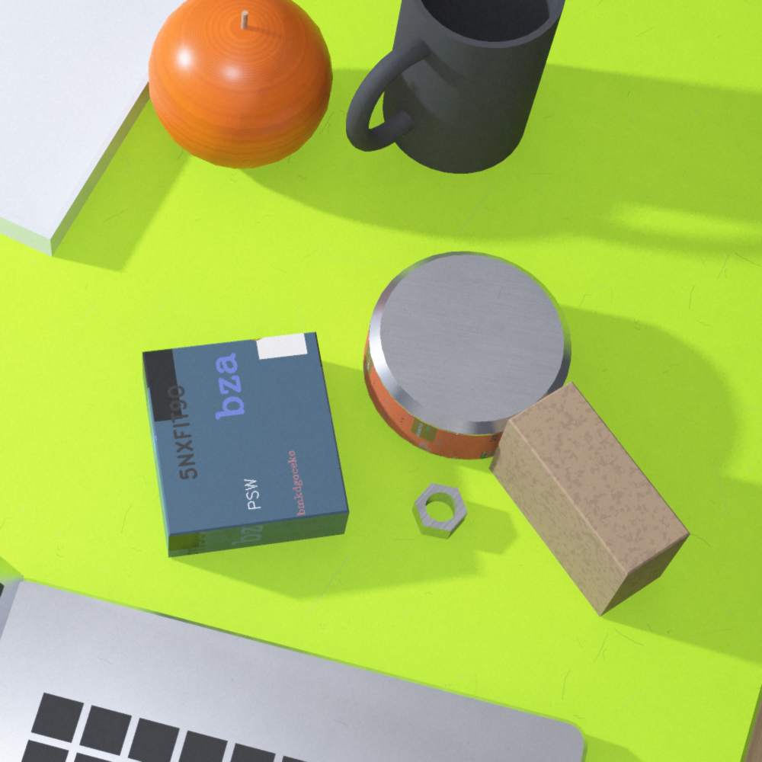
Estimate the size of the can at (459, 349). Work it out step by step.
Real size: about 8.8 cm
Edge pixels: (386, 424), (533, 275)
Size in the image = sqrt((533 - 386)^2 + (424 - 275)^2) = 209 px
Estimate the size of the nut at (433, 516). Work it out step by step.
Real size: about 2.4 cm
Edge pixels: (420, 532), (458, 489)
Size in the image = sqrt((458 - 420)^2 + (532 - 489)^2) = 57 px
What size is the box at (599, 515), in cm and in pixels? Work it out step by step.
Real size: about 8.9 cm
Edge pixels: (522, 411), (650, 582)
Size in the image = sqrt((650 - 522)^2 + (582 - 411)^2) = 214 px
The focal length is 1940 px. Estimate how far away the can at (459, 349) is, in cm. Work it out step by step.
Depth = focal length * real size / size in the image = 1940 * 8.8 / 209 = 81.7 cm
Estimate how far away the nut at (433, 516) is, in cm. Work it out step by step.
Depth = focal length * real size / size in the image = 1940 * 2.4 / 57 = 81.7 cm
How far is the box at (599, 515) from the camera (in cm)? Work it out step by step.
Depth = focal length * real size / size in the image = 1940 * 8.9 / 214 = 80.7 cm
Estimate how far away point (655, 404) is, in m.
0.84
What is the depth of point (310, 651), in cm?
77.5
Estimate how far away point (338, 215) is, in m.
0.86
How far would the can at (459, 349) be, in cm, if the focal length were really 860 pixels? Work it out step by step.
Depth = focal length * real size / size in the image = 860 * 8.8 / 209 = 36.2 cm
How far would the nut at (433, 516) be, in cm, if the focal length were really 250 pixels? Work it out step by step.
Depth = focal length * real size / size in the image = 250 * 2.4 / 57 = 10.5 cm
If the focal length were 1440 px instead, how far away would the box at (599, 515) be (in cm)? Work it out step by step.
Depth = focal length * real size / size in the image = 1440 * 8.9 / 214 = 59.9 cm
